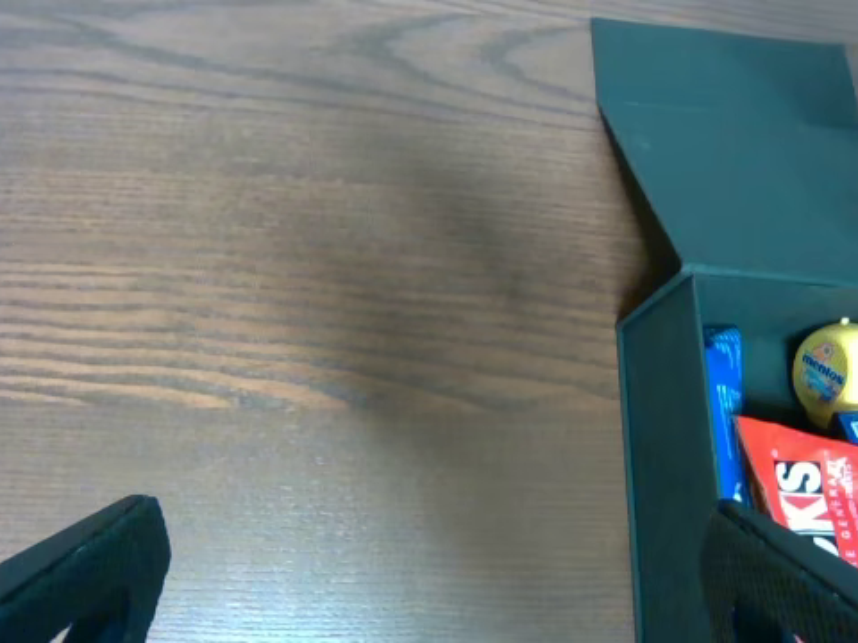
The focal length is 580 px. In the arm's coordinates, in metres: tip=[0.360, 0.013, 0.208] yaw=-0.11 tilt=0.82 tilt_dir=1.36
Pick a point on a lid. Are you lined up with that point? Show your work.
Lid: at (787, 199)
Spot straight below the gripper: (379, 536)
Error right in the image ~ 0.225 m
Error up in the image ~ 0.183 m
Image right, in the arm's axes = (cos(yaw), sin(yaw)) = (cos(-0.11), sin(-0.11)) = (0.994, -0.110)
Image up, in the arm's axes = (-sin(yaw), cos(yaw)) = (0.110, 0.994)
Move = error right * image right + error up * image up = 0.225 * (0.994, -0.110) + 0.183 * (0.110, 0.994) = (0.244, 0.157) m
New position = tip + move = (0.360, 0.013) + (0.244, 0.157) = (0.604, 0.170) m
Distance to move = sqrt(0.244**2 + 0.157**2) = 0.290 m
Lined up (within 0.02 m)? 0.290 >= 0.02, so no
